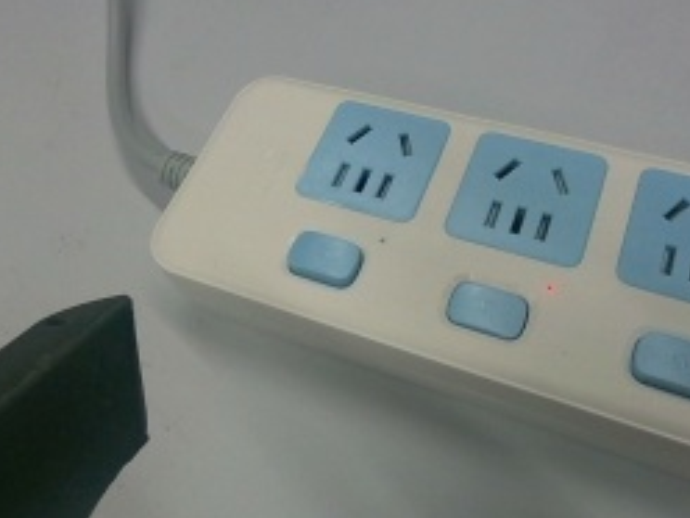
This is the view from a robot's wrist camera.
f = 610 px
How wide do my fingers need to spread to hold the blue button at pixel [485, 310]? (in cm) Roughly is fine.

1 cm wide.

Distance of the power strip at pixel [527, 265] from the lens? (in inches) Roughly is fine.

Roughly 6 in.

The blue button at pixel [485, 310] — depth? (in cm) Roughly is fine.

Approximately 14 cm.

